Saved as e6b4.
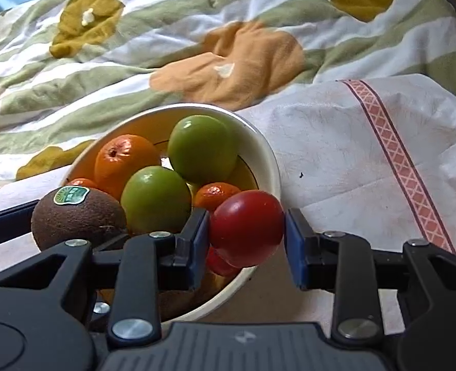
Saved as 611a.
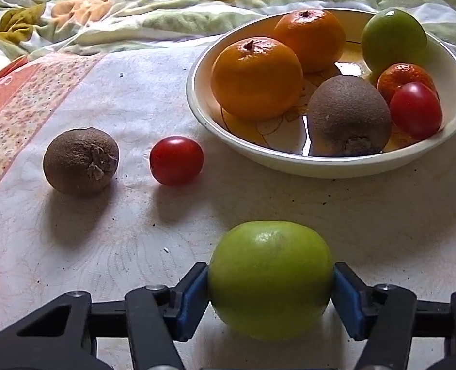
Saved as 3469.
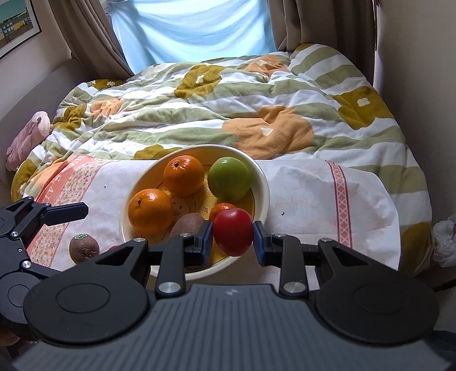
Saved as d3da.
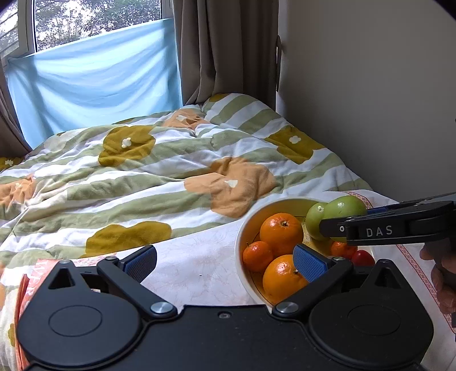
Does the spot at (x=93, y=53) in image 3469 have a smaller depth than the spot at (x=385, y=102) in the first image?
Nope
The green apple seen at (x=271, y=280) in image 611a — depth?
4.5 inches
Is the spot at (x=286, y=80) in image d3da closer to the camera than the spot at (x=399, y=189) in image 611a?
Nope
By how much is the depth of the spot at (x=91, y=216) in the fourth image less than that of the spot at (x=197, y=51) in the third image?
29.1 inches
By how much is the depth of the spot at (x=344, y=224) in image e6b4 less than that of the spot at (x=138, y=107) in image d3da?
37.2 inches
